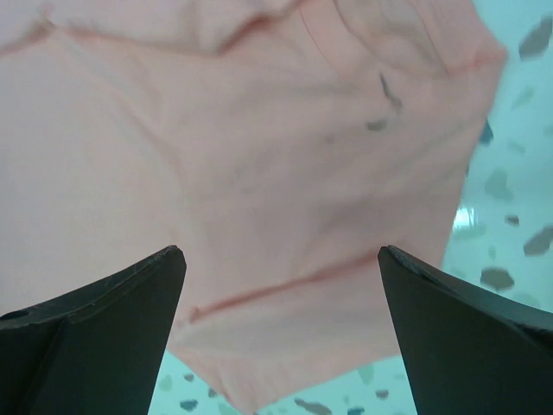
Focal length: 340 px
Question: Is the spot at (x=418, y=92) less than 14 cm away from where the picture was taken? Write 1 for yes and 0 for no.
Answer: 0

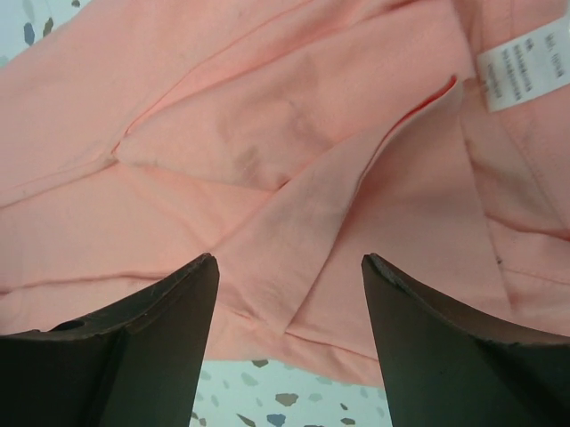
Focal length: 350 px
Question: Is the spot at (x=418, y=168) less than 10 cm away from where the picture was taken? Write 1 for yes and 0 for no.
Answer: 0

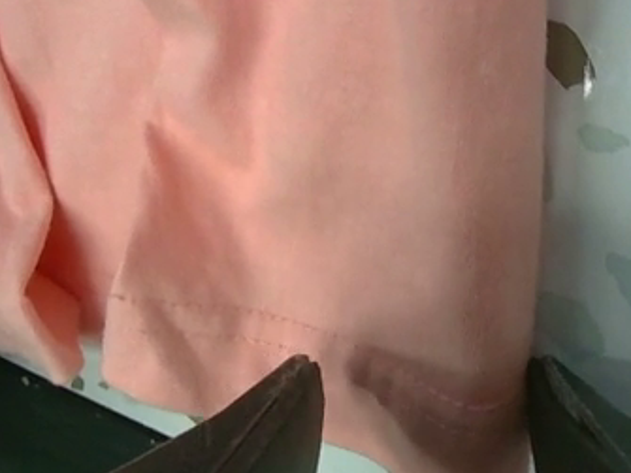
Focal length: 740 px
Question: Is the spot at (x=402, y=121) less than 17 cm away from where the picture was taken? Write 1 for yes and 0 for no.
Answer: 1

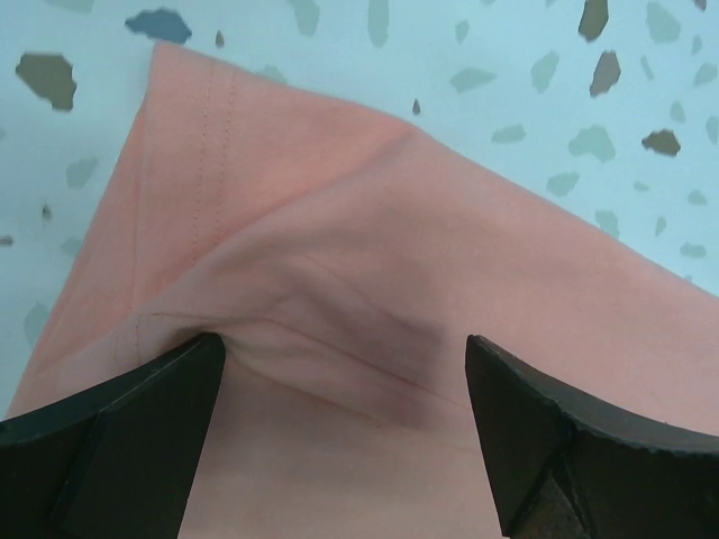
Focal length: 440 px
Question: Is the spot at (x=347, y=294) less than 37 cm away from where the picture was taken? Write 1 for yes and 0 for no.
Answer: 1

